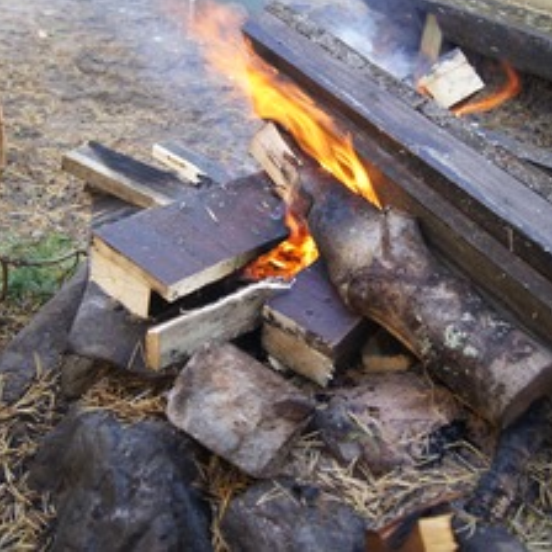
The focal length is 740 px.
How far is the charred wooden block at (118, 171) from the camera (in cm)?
156.1
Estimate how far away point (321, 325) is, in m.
1.16
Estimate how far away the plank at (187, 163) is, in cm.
163.6
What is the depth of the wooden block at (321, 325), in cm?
121.2
